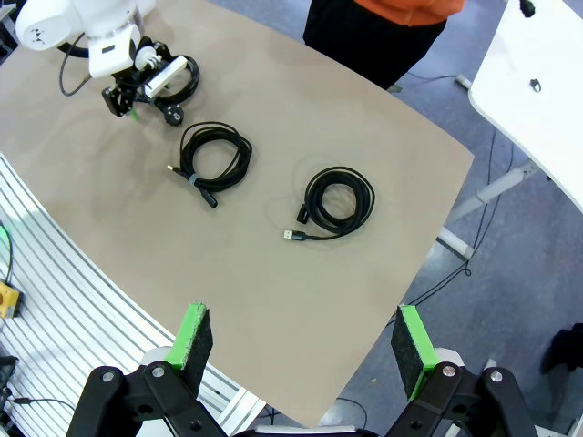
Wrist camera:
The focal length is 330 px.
| depth reading for the spot at <476, 320> | 1397 mm |
| closest to lens, the spot at <352, 342> or the spot at <211, 391> | The spot at <352, 342> |
| the spot at <538, 186> depth | 1583 mm |
| distance from camera to the spot at <476, 87> | 657 mm |
| the spot at <352, 342> to the spot at <415, 27> straight line | 722 mm |
| further back: the spot at <415, 27> or the spot at <523, 326> | The spot at <523, 326> |
